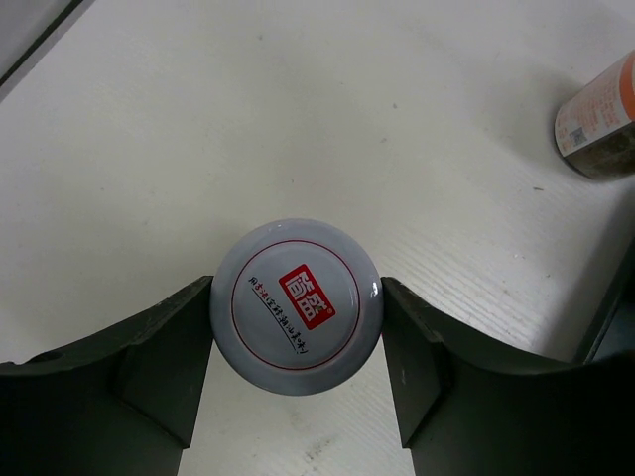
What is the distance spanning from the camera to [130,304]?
0.741 feet

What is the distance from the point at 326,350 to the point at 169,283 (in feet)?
0.447

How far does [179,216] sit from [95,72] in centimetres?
11.0

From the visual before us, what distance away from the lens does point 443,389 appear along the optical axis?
7.7 cm

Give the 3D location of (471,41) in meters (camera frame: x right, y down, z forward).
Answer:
(0.106, -0.134, 0.252)

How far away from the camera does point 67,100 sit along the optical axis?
242 millimetres

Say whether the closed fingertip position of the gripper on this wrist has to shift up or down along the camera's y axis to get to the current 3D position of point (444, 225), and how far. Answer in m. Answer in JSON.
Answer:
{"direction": "up", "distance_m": 0.028}

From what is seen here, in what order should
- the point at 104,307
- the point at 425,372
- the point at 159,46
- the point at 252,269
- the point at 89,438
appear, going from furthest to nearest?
the point at 159,46 → the point at 104,307 → the point at 252,269 → the point at 425,372 → the point at 89,438

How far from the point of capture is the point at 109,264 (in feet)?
0.751

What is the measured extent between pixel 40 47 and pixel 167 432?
0.916 feet

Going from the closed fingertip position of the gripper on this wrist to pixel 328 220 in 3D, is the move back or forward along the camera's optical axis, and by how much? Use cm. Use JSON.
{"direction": "forward", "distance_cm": 8.5}

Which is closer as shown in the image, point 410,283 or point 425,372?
point 425,372

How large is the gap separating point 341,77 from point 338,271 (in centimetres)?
16.6

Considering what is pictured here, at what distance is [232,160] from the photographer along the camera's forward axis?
239 millimetres

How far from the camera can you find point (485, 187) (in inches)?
9.42

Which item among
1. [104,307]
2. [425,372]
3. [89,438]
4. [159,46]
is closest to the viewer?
[89,438]

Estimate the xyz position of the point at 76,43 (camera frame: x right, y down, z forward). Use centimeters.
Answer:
(-15.1, -13.0, 24.8)

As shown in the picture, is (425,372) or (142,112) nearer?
(425,372)

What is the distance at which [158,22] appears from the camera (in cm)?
25.1

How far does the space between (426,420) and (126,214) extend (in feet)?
0.682

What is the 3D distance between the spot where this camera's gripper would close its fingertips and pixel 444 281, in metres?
0.118

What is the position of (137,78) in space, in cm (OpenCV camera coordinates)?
(-11.1, -10.5, 24.5)

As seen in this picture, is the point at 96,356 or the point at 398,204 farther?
the point at 398,204

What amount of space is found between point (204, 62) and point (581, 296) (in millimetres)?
276

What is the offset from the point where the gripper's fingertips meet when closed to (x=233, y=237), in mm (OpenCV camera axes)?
(-41, -20, 83)

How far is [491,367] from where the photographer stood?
6.2cm

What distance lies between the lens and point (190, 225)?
0.764 ft
